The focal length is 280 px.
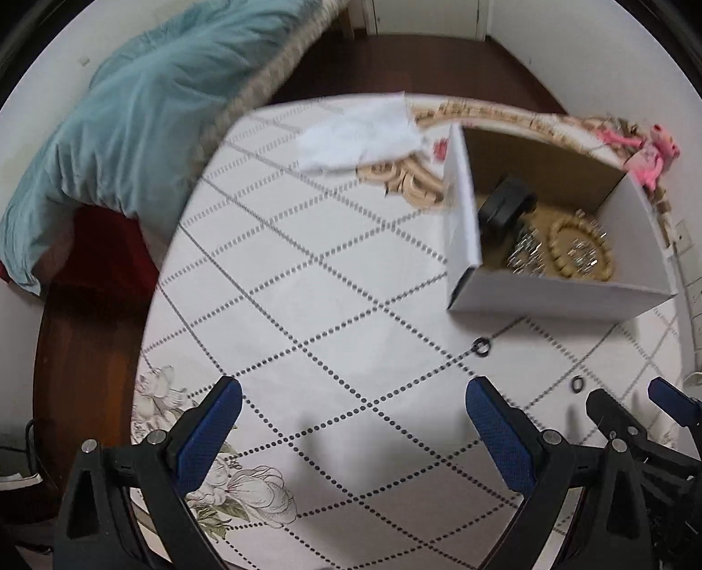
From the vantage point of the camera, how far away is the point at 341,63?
1229mm

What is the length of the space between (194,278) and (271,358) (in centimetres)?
11.0

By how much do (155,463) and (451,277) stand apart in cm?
17.5

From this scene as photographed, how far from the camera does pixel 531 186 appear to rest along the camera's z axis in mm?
192

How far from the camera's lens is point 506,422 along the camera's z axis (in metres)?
0.07

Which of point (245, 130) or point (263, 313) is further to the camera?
point (245, 130)

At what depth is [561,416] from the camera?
0.454ft

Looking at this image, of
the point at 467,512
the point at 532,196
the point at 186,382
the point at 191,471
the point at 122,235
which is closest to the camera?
the point at 191,471

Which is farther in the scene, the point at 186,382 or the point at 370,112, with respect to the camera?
the point at 370,112

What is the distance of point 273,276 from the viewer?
0.21 m

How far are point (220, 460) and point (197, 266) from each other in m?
0.17

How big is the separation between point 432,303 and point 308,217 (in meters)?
0.12

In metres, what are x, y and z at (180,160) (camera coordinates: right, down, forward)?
(-0.196, -0.147, 0.254)

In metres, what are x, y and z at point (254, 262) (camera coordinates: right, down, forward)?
(-0.080, -0.019, 0.219)

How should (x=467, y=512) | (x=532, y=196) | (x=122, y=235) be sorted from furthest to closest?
(x=122, y=235)
(x=532, y=196)
(x=467, y=512)

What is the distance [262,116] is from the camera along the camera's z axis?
12.44 inches

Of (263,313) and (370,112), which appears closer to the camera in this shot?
(263,313)

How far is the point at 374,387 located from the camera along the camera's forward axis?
0.555 ft

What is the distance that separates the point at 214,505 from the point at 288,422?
0.334ft

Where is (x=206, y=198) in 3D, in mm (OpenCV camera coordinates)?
(-156, -95, 262)

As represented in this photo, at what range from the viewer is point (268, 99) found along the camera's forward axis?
439 millimetres

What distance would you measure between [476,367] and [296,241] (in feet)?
0.54

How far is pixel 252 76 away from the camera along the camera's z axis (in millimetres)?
384
